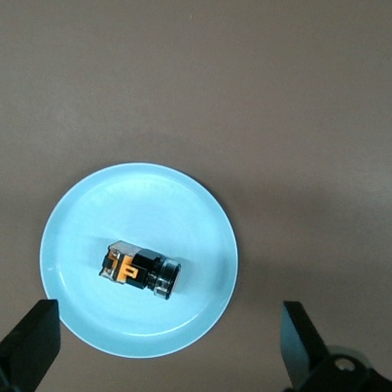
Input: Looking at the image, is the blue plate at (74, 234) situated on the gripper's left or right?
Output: left
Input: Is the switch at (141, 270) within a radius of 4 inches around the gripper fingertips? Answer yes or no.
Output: no
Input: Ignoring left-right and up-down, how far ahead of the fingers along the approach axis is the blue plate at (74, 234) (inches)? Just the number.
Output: 8.0
